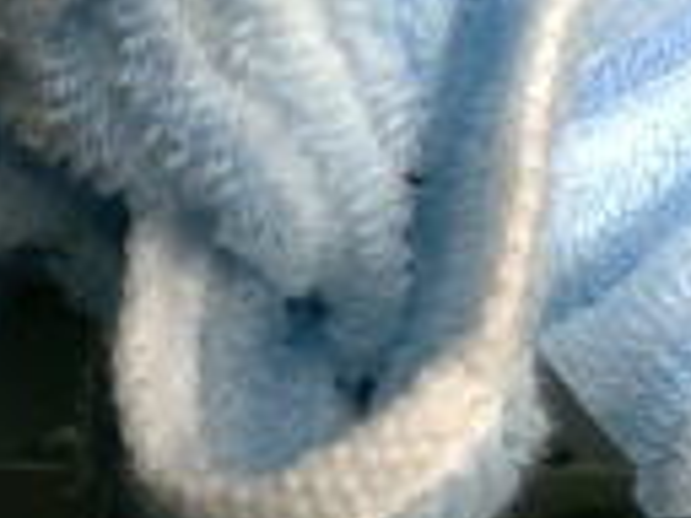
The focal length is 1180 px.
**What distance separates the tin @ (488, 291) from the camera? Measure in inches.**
I don't see a tin.

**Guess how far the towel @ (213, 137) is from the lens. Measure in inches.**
3.1in

